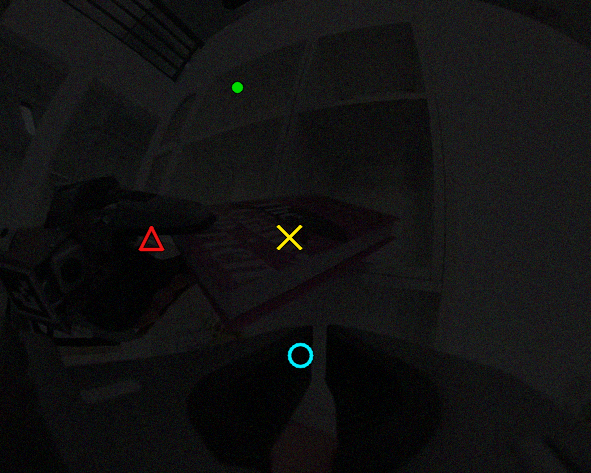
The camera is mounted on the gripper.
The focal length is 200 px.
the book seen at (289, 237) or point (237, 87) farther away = Point (237, 87)
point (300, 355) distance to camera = 9.7 cm
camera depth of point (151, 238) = 55.7 cm
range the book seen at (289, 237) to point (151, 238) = 60.1 cm
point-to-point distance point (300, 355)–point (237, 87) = 88.0 cm
